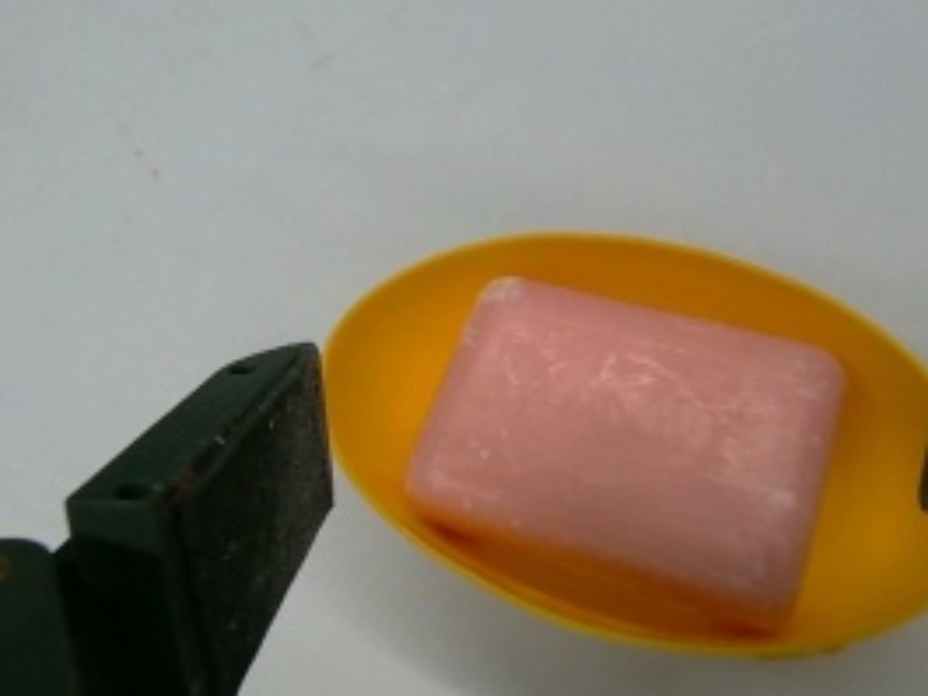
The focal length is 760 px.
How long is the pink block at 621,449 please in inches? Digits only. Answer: 2.9
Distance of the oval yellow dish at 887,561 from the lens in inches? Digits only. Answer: 5.3
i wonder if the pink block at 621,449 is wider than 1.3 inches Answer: Yes.
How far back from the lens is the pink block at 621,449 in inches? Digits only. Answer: 5.5
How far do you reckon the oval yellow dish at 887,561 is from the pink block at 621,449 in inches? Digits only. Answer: 2.0
